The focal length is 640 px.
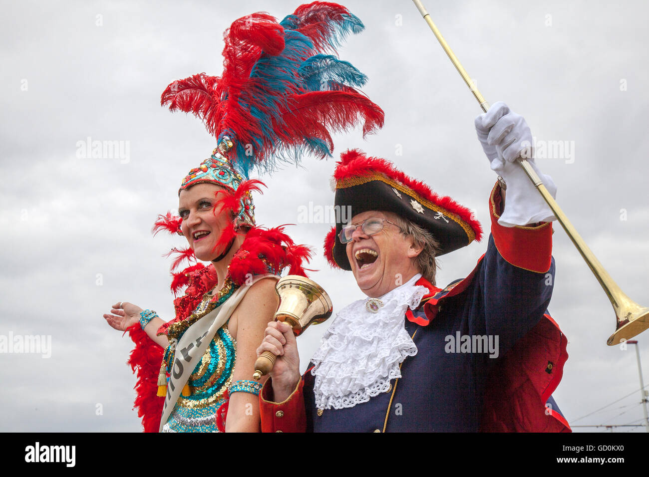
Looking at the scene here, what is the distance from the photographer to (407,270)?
3.41 metres

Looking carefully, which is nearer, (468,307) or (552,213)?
(552,213)

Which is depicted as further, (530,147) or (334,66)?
(334,66)

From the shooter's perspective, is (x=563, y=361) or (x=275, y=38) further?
(x=275, y=38)

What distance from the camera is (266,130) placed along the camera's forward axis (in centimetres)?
410

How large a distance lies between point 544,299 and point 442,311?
0.57 meters

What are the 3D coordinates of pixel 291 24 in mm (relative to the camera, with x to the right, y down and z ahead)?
(-217, -1426, 4227)

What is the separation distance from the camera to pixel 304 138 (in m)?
4.09

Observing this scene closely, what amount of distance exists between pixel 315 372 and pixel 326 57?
198 cm

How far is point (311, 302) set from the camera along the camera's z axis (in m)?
3.27

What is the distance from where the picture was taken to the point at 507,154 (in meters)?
2.42

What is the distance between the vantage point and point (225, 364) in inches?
141

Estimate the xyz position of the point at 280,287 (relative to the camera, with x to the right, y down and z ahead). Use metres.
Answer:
(-0.23, 0.26, 3.33)

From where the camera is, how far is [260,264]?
374cm

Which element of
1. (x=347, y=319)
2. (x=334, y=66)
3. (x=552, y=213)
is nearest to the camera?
(x=552, y=213)

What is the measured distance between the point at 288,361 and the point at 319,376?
18cm

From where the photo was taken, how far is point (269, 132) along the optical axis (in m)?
4.09

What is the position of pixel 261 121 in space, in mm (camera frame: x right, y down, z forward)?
(-406, -752, 4086)

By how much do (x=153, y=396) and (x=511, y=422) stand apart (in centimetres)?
240

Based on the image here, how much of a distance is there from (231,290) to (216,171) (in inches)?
30.6

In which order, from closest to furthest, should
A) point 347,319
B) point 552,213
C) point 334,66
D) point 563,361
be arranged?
point 552,213, point 563,361, point 347,319, point 334,66

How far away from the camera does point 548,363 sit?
9.31ft
